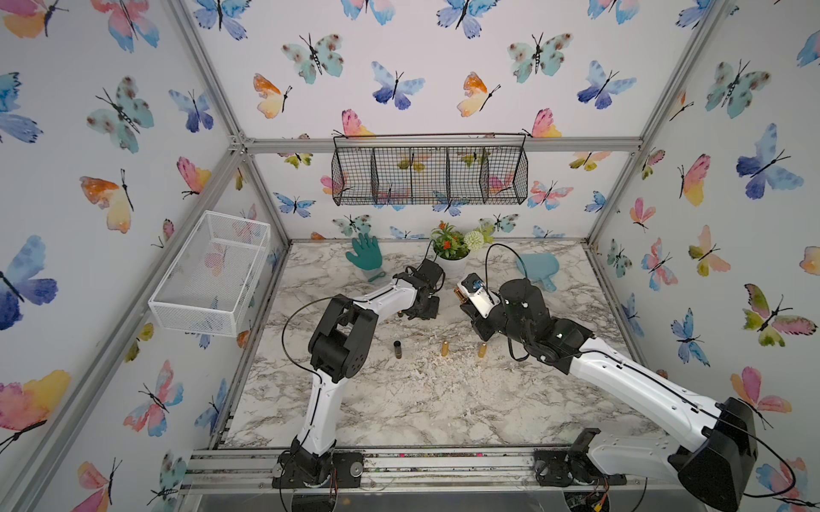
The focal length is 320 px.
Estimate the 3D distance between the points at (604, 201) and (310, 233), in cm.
108.9
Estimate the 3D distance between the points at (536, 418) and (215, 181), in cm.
103.1
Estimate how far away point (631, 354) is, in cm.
96.2
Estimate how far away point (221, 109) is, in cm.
85.7
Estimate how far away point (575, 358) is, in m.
0.512
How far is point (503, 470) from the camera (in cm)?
76.5
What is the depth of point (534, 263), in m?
1.167
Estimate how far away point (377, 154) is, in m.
0.960
